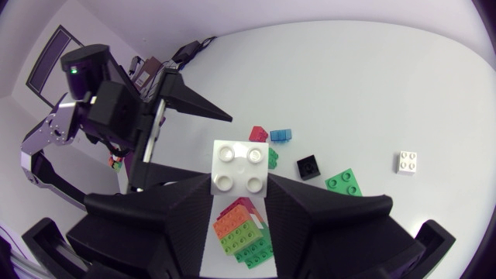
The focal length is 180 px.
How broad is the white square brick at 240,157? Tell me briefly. Maybe 1.2 inches.
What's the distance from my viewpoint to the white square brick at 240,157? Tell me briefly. Somewhere near 3.8 inches.
